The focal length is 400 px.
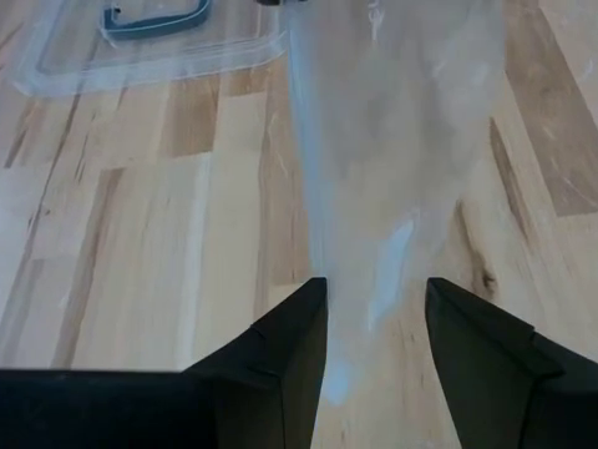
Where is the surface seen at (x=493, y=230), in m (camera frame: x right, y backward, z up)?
(0.116, -0.230, -0.003)

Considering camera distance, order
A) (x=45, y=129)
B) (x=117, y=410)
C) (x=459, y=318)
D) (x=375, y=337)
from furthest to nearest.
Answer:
1. (x=45, y=129)
2. (x=375, y=337)
3. (x=459, y=318)
4. (x=117, y=410)

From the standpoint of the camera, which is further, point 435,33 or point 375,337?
point 435,33

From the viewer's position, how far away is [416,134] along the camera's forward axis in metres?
0.271

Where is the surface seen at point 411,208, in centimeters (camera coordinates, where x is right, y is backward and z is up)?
(7.0, -24.6, 1.0)

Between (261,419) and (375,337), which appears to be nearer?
(261,419)

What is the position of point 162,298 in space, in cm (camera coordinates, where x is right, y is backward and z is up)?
(-8.3, -25.5, -4.6)

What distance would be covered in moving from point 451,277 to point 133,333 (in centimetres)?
19.0

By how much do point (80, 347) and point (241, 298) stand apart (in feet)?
0.333

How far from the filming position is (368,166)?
10.50 inches

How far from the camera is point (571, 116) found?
0.255m

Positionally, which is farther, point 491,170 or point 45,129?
point 45,129

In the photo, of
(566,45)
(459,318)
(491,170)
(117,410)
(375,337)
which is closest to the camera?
(117,410)

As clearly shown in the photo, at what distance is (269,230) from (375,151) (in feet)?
0.291

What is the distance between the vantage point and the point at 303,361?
71 mm

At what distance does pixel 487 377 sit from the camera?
0.226ft

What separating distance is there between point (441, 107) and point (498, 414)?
0.249 metres

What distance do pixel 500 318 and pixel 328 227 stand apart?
0.585 feet

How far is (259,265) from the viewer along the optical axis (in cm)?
25.2

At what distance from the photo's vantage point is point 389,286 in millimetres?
227

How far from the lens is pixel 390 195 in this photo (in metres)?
0.254

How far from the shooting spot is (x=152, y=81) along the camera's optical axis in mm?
351

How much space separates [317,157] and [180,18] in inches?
8.10
